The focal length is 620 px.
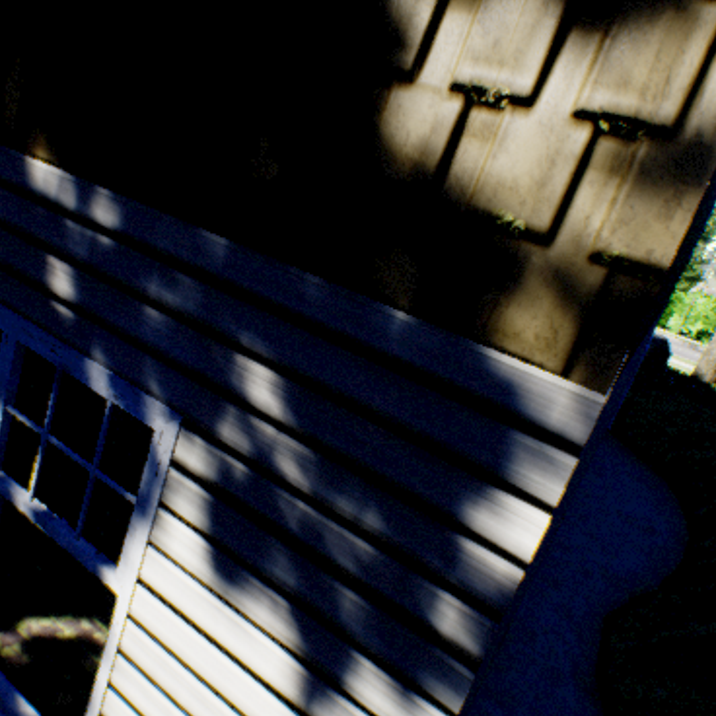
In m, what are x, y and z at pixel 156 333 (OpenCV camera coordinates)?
(-0.72, -0.09, 2.13)

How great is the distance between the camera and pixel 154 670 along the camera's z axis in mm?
2295

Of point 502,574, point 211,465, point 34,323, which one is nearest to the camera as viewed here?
point 502,574

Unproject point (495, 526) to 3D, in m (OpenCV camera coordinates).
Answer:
(0.35, 0.44, 1.69)

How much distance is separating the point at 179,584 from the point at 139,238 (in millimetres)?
1243

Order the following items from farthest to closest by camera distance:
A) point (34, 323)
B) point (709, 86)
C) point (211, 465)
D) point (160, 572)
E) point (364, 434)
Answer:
point (34, 323), point (160, 572), point (211, 465), point (364, 434), point (709, 86)

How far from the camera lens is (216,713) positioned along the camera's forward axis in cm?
218

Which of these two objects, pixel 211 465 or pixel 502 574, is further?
pixel 211 465

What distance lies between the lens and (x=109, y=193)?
2167mm

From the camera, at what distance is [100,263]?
7.29ft

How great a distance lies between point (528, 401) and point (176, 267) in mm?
1211

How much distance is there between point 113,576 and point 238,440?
2.79 ft

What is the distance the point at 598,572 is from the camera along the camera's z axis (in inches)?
341

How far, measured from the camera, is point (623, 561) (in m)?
9.28

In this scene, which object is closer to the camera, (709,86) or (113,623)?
(709,86)

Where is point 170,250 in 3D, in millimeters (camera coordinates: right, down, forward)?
(-652, -372, 2068)

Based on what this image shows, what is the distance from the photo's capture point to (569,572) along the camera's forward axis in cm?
838

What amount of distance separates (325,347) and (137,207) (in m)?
0.89

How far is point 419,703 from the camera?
1835 millimetres

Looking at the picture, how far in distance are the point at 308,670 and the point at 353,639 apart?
216 millimetres

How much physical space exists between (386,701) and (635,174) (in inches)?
62.1

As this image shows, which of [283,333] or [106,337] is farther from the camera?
[106,337]

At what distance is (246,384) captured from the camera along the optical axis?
1984mm
